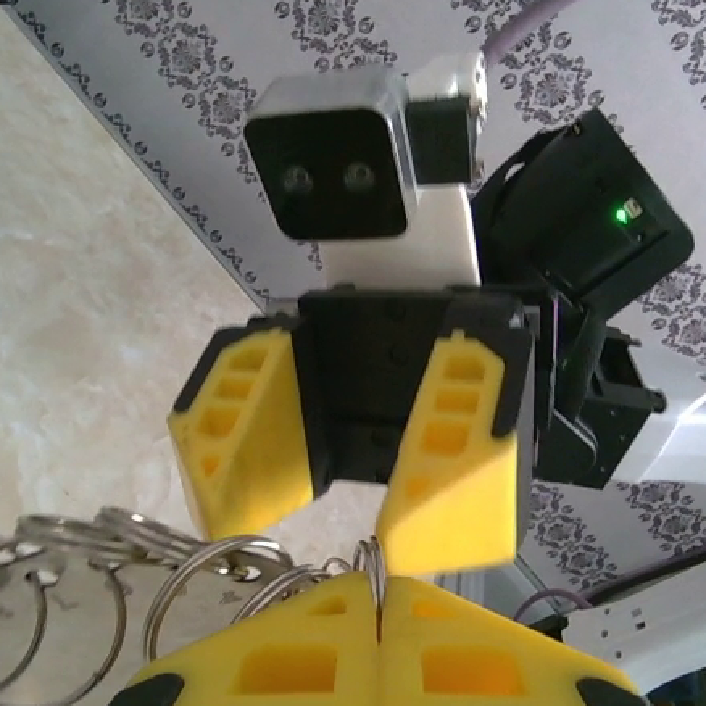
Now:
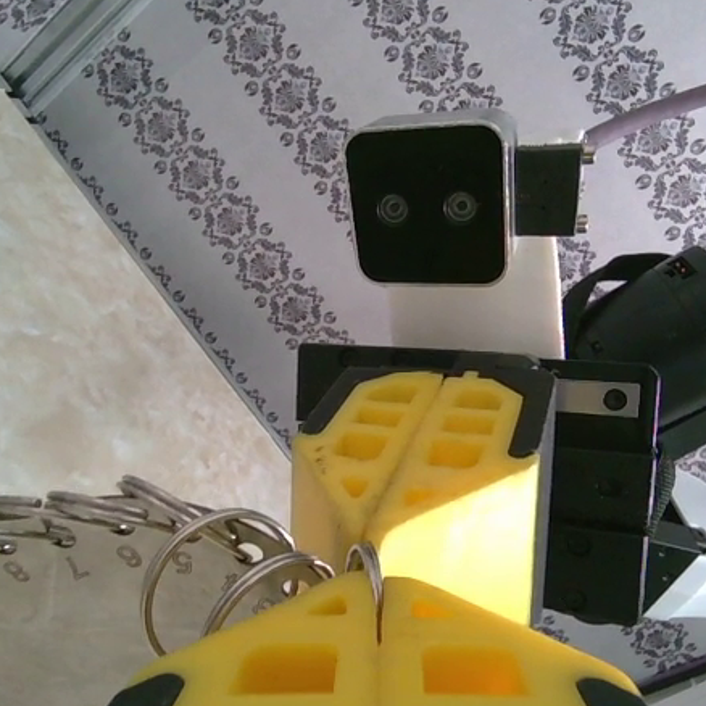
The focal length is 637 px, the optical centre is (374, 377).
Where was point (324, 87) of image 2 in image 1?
out of view
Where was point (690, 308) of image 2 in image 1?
moved
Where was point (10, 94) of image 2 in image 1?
out of view
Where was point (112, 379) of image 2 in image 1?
[113, 283]
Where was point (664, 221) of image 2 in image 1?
[701, 87]
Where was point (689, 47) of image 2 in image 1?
out of view
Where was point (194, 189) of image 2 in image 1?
[185, 73]
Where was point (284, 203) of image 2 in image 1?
hidden
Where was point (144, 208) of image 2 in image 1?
[134, 98]
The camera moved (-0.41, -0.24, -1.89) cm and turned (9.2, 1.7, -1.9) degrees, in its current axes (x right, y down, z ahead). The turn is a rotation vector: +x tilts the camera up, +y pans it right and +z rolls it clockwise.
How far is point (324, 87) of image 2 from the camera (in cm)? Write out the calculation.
In image 1: out of view, so can't triangulate
Estimated depth ≈ 63.3 cm
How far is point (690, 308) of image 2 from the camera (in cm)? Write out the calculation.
In image 1: it moved, so can't triangulate
Estimated depth ≈ 22.1 cm
